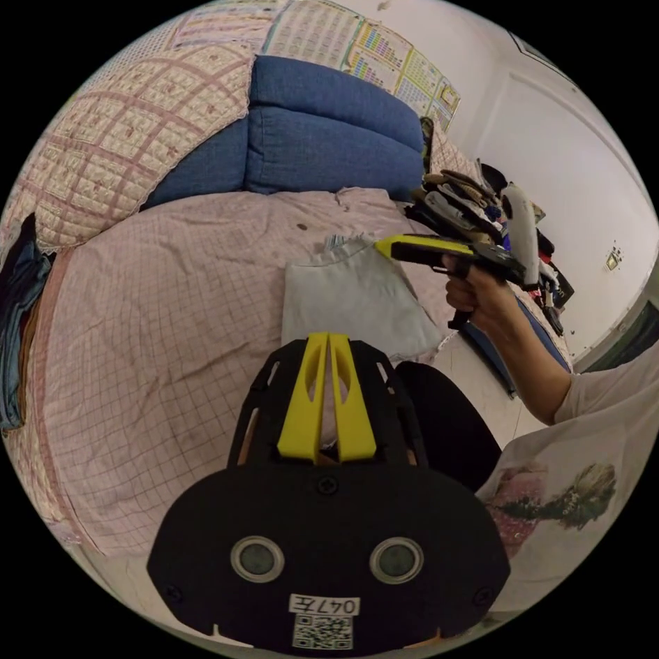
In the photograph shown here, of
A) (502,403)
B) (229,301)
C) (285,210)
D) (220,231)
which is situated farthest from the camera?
(502,403)

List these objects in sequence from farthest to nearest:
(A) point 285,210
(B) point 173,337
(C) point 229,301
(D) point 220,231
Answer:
1. (A) point 285,210
2. (D) point 220,231
3. (C) point 229,301
4. (B) point 173,337

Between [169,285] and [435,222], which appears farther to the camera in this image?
[435,222]

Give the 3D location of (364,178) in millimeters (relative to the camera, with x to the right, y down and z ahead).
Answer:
(392, -1726, 1837)

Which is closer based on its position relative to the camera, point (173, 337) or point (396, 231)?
point (173, 337)

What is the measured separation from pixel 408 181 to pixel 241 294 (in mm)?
2801

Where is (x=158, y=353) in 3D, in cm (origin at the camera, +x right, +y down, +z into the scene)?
(-61.2, 8.0, 53.9)

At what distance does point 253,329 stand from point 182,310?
32.1 centimetres

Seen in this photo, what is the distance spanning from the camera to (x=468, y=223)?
156.9 centimetres

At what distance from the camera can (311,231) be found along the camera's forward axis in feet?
4.067

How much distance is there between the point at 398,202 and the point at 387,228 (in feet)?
3.870

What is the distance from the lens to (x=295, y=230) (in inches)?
47.11

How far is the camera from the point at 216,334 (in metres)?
0.648

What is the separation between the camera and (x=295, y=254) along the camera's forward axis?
1.035 metres

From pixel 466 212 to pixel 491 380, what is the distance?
338.9 cm

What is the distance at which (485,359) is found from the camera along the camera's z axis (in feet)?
11.121

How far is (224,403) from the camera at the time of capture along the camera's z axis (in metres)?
0.525

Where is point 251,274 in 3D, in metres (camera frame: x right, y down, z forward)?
(-0.366, -0.259, 0.862)

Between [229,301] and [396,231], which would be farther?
[396,231]

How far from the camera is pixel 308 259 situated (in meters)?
1.034

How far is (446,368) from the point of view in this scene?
2.895 m

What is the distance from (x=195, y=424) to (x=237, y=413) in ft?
0.455

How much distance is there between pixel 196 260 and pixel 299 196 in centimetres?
122.0
